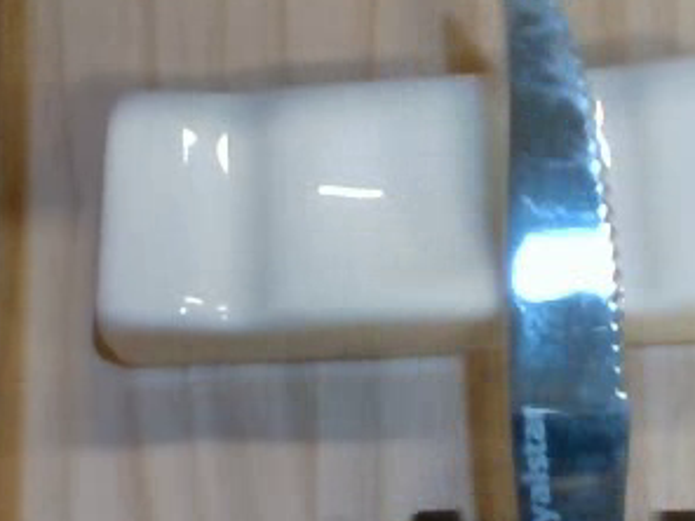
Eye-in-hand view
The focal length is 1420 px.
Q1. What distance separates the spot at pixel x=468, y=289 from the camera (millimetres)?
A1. 218

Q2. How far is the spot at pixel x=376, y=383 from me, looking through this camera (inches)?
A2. 9.3

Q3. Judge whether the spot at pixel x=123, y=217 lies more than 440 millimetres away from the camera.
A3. No.

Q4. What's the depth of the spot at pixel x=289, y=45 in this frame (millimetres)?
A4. 253

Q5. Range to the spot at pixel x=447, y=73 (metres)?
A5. 0.250

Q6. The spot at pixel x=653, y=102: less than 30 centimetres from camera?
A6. Yes.

